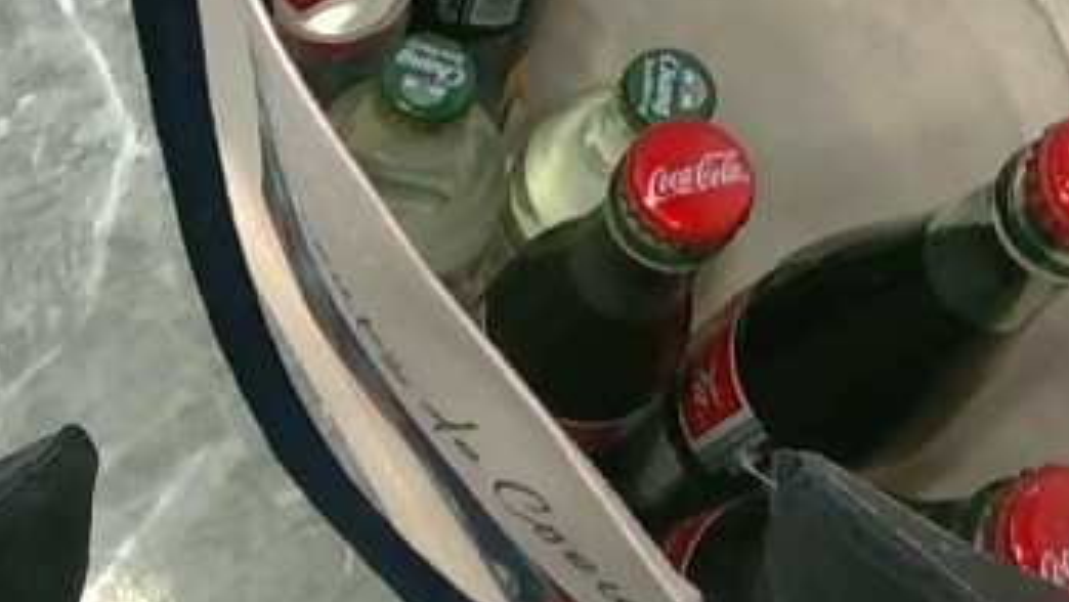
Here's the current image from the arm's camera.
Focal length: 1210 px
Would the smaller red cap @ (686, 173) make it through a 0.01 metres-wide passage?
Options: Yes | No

No

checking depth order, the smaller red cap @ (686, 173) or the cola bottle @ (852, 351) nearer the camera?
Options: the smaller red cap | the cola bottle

the smaller red cap

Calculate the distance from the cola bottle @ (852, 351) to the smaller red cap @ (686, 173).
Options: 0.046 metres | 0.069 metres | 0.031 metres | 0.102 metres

0.069 metres

